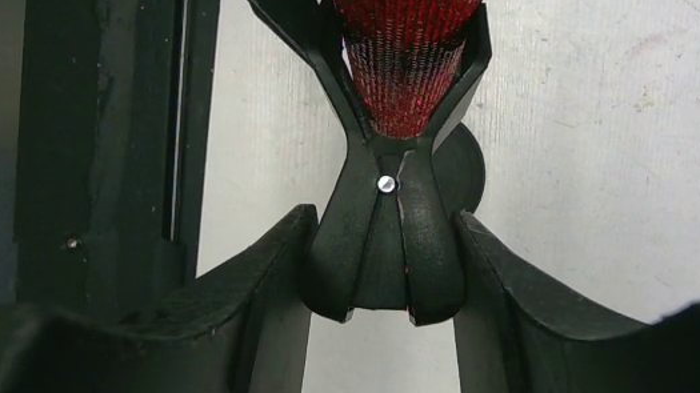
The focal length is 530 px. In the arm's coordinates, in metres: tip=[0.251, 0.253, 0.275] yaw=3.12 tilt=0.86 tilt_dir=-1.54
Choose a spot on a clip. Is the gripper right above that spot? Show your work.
Clip: at (386, 225)
Spot straight below the gripper: (383, 222)
Offset right in the image ≈ 0.002 m
Offset up in the image ≈ 0.001 m
Image right, in the arm's axes = (cos(yaw), sin(yaw)) = (cos(3.12), sin(3.12)) = (-1.000, 0.022)
Image up, in the arm's axes = (-sin(yaw), cos(yaw)) = (-0.022, -1.000)
Move = offset right × image right + offset up × image up = 0.002 × (-1.000, 0.022) + 0.001 × (-0.022, -1.000) = (-0.002, -0.001) m
New position = tip + move = (0.251, 0.253) + (-0.002, -0.001) = (0.249, 0.252) m
Distance to move = √((-0.002)² + (-0.001)²) = 0.002 m
Lined up (within 0.02 m)? 0.002 < 0.02, so yes
